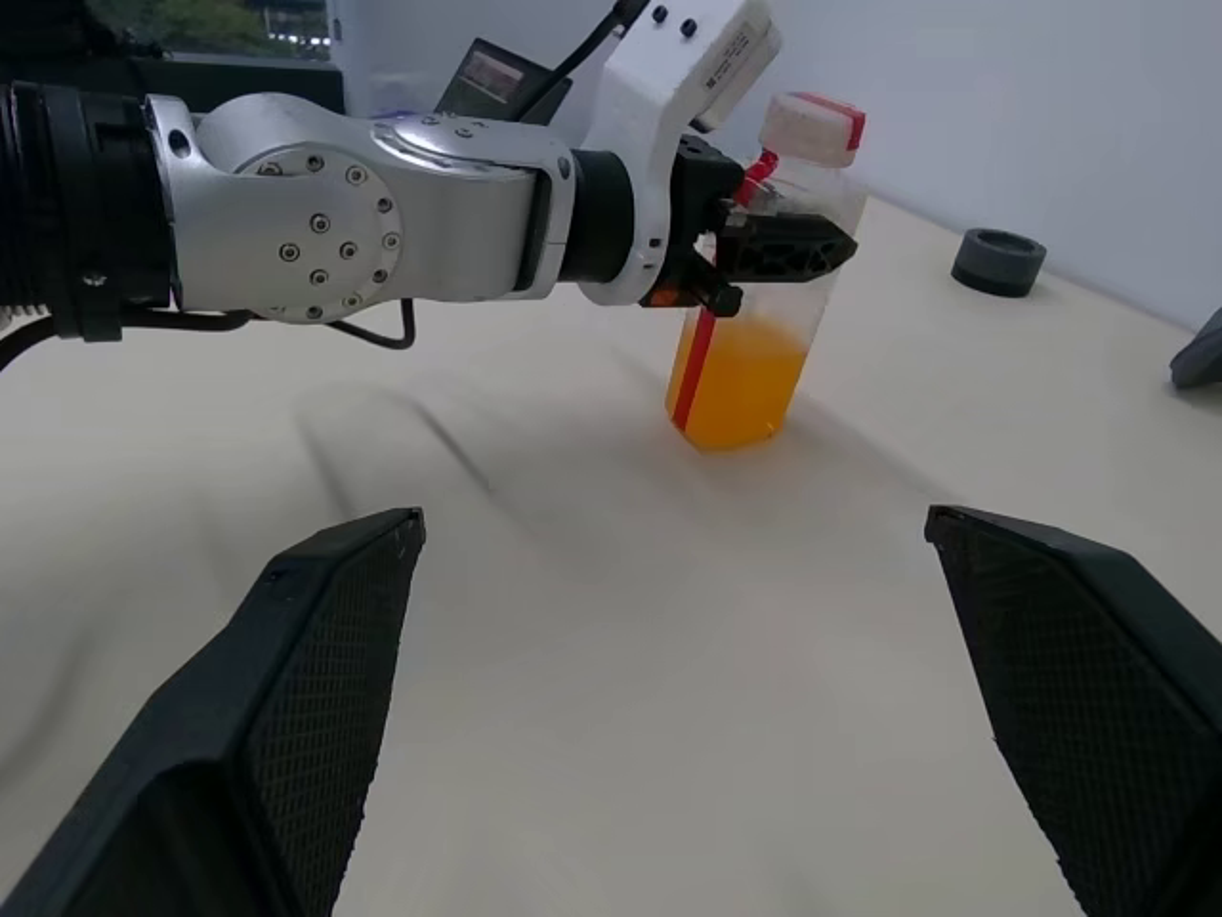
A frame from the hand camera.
Vertical direction of the bottle from the cap at pixel <816, 128> in the frame: down
The cap at pixel <816, 128> is the target; the vertical direction the red strip needs to travel in the image is up.
To be in the horizontal centre of the wrist-camera image, the cap at pixel <816, 128> would need to be nudged to the left.
